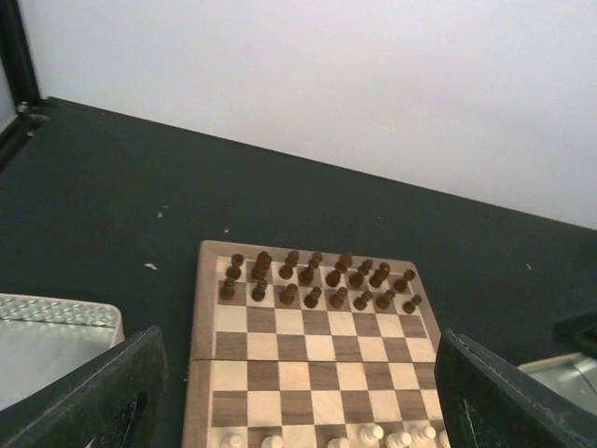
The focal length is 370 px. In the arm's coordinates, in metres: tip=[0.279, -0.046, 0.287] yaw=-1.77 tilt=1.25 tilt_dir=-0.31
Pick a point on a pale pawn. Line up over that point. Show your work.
Pale pawn: pixel (369, 433)
Spot straight below the gripper: below the picture
Offset right in the picture ≈ 0.136 m
Offset up in the picture ≈ 0.053 m
Picture right, in the arm's axes = (cos(yaw), sin(yaw)) = (cos(-1.77), sin(-1.77)) = (-0.198, -0.980)
Picture up, in the arm's axes = (-sin(yaw), cos(yaw)) = (0.980, -0.198)
Move = offset right × picture right + offset up × picture up = 0.136 × (-0.198, -0.980) + 0.053 × (0.980, -0.198) = (0.025, -0.144) m
Goal = tip + move = (0.279, -0.046) + (0.025, -0.144) = (0.304, -0.190) m
Distance to move = √(0.025² + (-0.144)²) = 0.146 m
Already lined up (within 0.02 m)? 0.146 ≥ 0.02, so no
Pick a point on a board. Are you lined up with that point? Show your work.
Board: pixel (301, 373)
Spot straight below the gripper: below the picture
Offset right in the picture ≈ 0.078 m
Offset up in the picture ≈ 0.105 m
Picture right, in the arm's axes = (cos(yaw), sin(yaw)) = (cos(-1.77), sin(-1.77)) = (-0.198, -0.980)
Picture up, in the arm's axes = (-sin(yaw), cos(yaw)) = (0.980, -0.198)
Move = offset right × picture right + offset up × picture up = 0.078 × (-0.198, -0.980) + 0.105 × (0.980, -0.198) = (0.087, -0.097) m
Goal = tip + move = (0.279, -0.046) + (0.087, -0.097) = (0.366, -0.143) m
Distance to move = √(0.087² + (-0.097)²) = 0.130 m
Lined up (within 0.02 m)? 0.130 ≥ 0.02, so no
